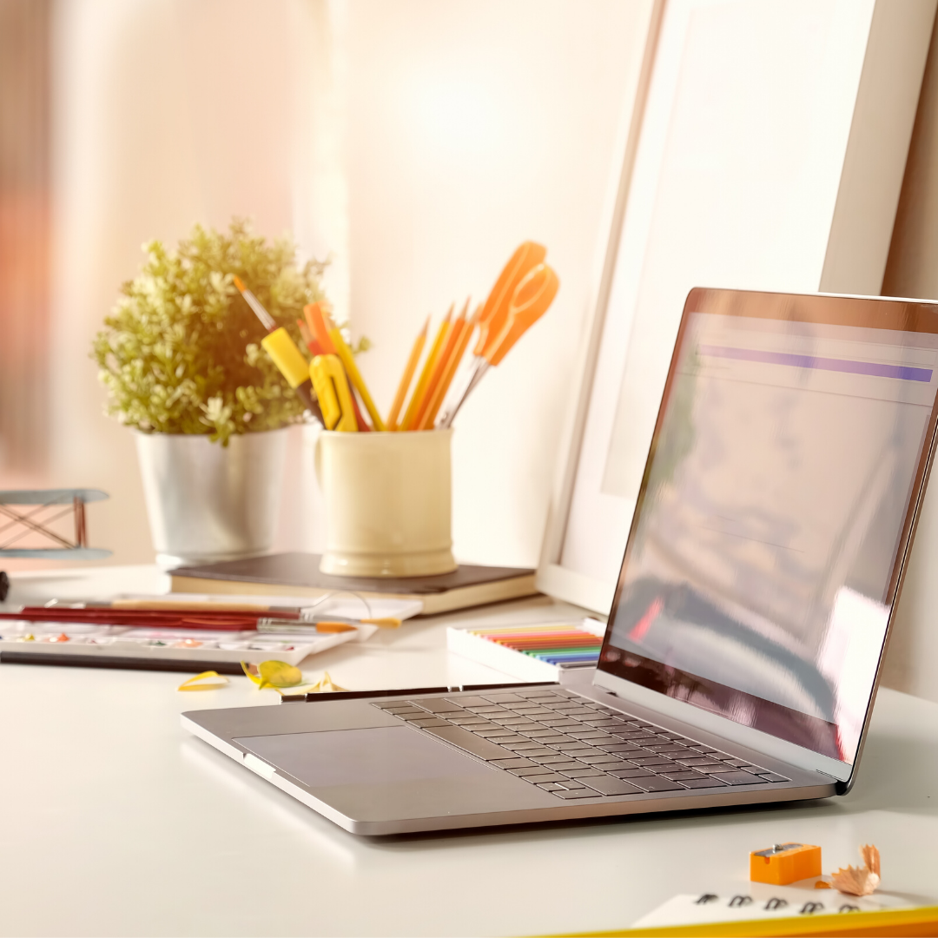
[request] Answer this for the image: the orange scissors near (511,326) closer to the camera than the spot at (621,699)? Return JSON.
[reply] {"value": false}
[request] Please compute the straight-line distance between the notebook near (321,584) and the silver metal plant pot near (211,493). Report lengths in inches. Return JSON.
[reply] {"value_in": 6.8}
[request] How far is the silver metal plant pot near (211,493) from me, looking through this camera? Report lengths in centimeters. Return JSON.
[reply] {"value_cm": 127.2}
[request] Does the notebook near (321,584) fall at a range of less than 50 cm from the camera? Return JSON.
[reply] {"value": false}
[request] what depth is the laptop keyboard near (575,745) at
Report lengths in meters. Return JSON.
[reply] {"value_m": 0.818}
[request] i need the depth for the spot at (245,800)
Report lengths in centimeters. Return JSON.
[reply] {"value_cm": 78.2}
